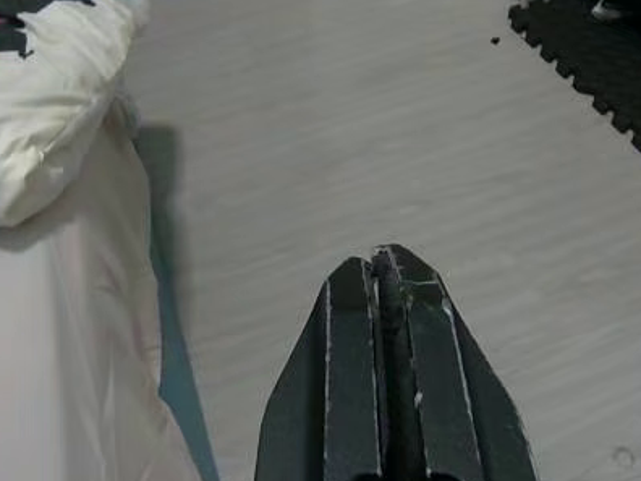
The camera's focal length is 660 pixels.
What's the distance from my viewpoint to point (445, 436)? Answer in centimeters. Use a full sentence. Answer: The camera is separated from point (445, 436) by 7.0cm.
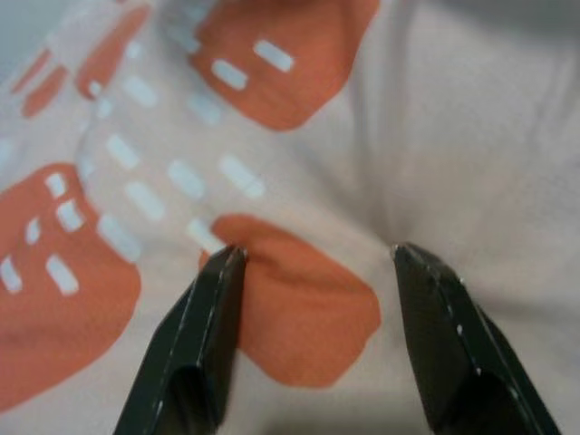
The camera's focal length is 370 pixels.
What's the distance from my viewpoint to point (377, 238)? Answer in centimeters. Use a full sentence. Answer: The camera is separated from point (377, 238) by 10.5cm.
